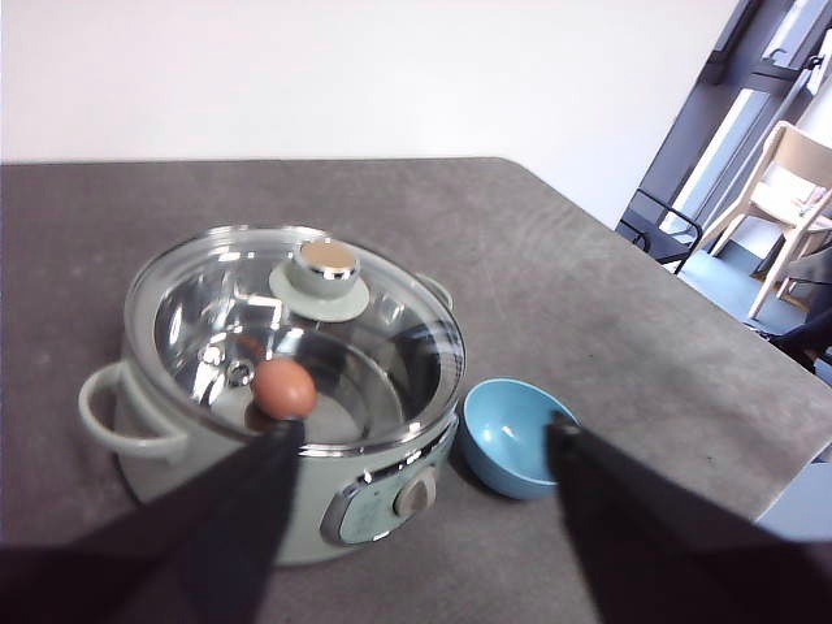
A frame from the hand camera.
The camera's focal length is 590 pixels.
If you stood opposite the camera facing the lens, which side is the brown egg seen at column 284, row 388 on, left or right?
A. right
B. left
A
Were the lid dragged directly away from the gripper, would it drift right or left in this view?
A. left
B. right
A
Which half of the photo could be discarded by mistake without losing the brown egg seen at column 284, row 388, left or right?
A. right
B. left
A
